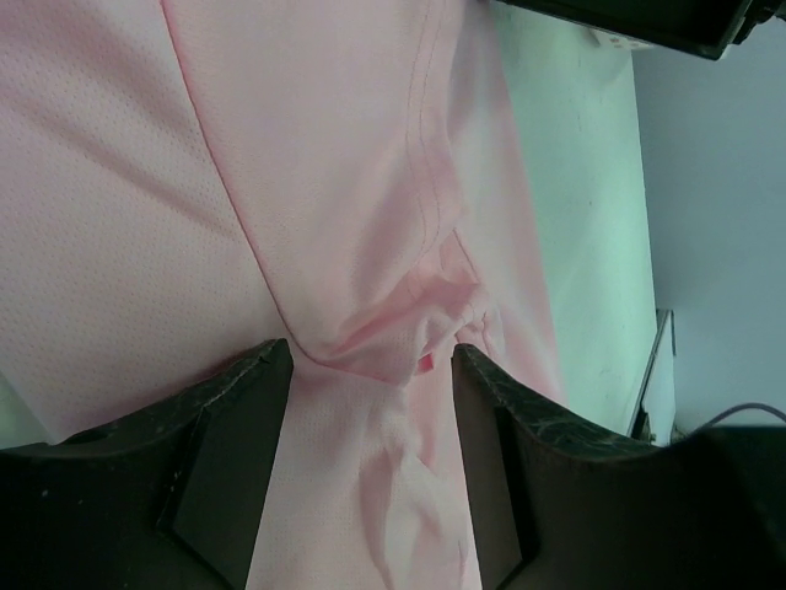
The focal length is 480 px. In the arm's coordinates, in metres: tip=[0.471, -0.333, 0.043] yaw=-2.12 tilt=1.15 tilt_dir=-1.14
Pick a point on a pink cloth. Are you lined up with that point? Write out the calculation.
Pink cloth: pixel (233, 175)
Spot straight below the gripper: (328, 349)
Error right in the image ≈ -0.037 m
Error up in the image ≈ 0.051 m
Image right, in the arm's axes = (cos(yaw), sin(yaw)) = (cos(-2.12), sin(-2.12)) = (-0.522, -0.853)
Image up, in the arm's axes = (-sin(yaw), cos(yaw)) = (0.853, -0.522)
Move = error right × image right + error up × image up = -0.037 × (-0.522, -0.853) + 0.051 × (0.853, -0.522) = (0.063, 0.005) m
New position = tip + move = (0.471, -0.333) + (0.063, 0.005) = (0.534, -0.328) m
Length of the move = √(0.063² + 0.005²) = 0.063 m
Lined up (within 0.02 m)? 0.063 ≥ 0.02, so no
